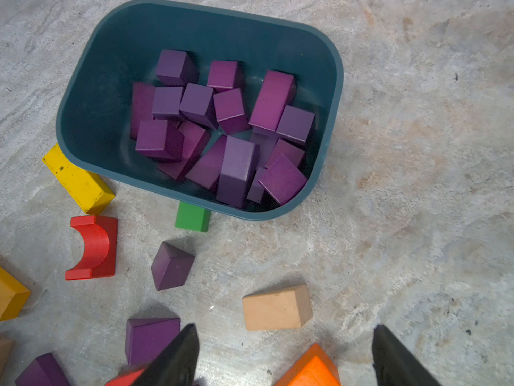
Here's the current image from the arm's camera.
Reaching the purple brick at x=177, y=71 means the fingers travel 11.7 cm left, 9.4 cm up and 20.6 cm forward.
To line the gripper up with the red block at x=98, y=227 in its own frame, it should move 19.5 cm left and 3.8 cm down.
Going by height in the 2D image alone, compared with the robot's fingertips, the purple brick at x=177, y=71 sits higher.
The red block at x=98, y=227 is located 24.2 cm from the end effector's fingertips.
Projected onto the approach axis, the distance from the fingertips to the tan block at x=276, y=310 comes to 8.4 cm.
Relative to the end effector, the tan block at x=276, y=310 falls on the left.
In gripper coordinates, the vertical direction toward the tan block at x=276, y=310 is down.
